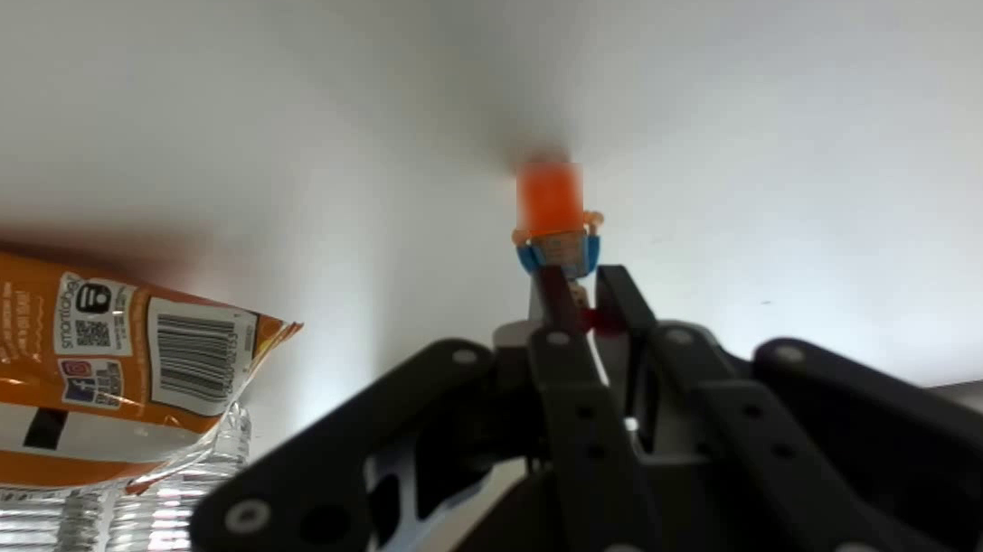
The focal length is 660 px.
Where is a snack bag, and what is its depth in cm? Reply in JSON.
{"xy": [67, 369], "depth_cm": 20.5}
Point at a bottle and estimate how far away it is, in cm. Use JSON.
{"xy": [152, 514], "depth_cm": 29.9}
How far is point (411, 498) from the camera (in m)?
0.104
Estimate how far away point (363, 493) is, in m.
0.088
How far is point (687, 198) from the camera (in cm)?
20.5
